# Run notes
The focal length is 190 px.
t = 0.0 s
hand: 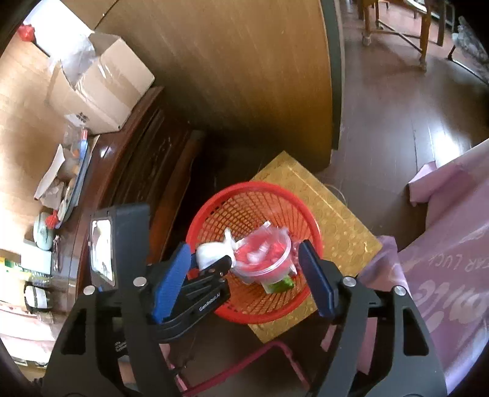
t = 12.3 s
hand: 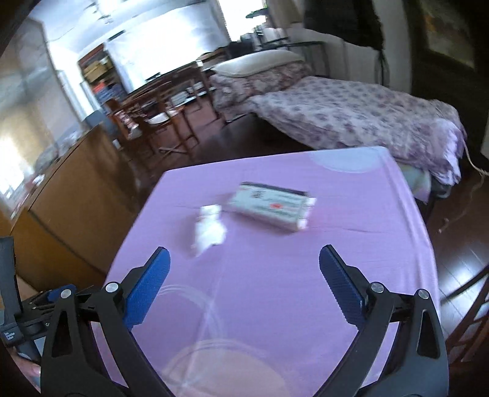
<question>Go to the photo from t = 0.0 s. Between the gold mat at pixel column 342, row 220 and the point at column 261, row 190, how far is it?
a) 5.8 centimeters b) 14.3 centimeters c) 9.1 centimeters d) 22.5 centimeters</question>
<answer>d) 22.5 centimeters</answer>
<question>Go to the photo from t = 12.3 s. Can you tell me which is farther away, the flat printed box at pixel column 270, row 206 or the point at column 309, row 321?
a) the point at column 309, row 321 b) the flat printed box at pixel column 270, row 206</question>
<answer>b) the flat printed box at pixel column 270, row 206</answer>
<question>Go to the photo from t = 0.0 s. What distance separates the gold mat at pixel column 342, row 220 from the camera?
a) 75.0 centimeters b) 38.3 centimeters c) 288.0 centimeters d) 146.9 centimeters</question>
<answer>b) 38.3 centimeters</answer>
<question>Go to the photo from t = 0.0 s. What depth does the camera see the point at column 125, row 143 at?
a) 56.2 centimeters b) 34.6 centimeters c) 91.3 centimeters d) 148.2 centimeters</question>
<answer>b) 34.6 centimeters</answer>
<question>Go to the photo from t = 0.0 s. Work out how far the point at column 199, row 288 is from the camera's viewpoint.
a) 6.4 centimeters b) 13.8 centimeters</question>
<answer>b) 13.8 centimeters</answer>
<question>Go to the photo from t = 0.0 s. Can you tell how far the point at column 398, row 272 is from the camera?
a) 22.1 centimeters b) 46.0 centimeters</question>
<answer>a) 22.1 centimeters</answer>
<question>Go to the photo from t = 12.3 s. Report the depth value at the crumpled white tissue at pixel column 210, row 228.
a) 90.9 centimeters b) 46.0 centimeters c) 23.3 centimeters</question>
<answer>c) 23.3 centimeters</answer>
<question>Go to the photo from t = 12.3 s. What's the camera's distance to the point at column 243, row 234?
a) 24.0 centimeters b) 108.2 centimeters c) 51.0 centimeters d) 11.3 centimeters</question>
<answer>a) 24.0 centimeters</answer>
